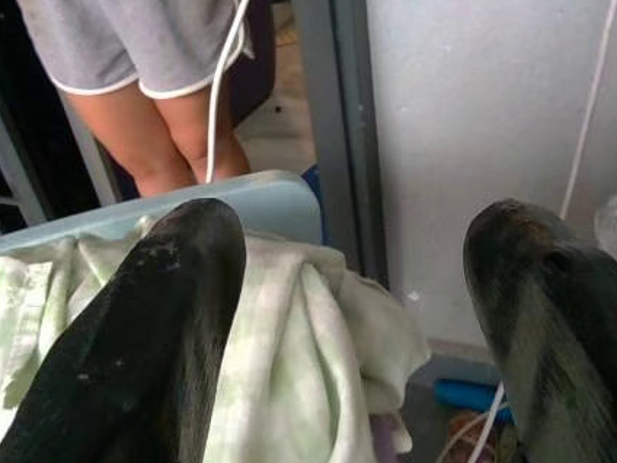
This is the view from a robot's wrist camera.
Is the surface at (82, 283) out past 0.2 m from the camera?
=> Yep.
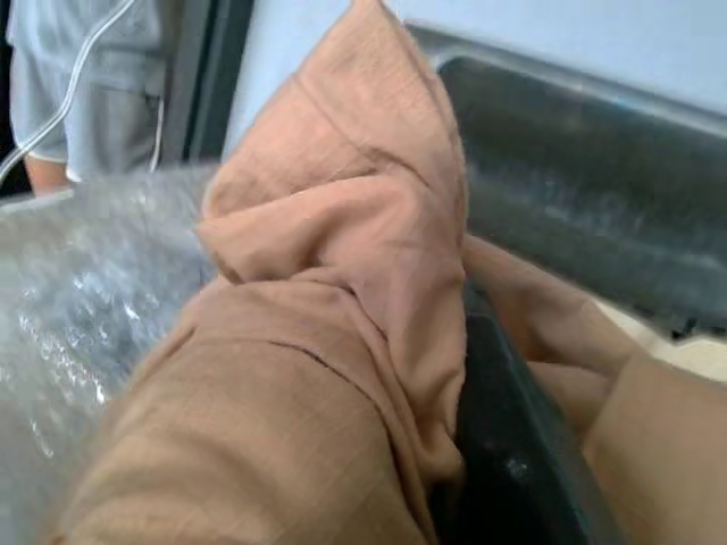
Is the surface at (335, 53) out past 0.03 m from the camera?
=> Yep.
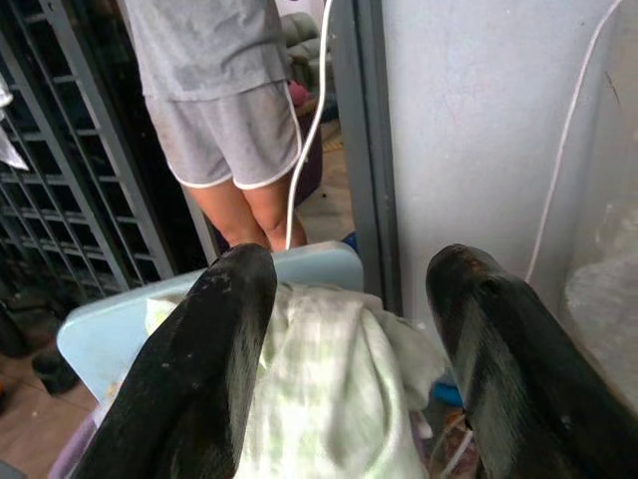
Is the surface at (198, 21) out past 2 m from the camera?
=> Nope.
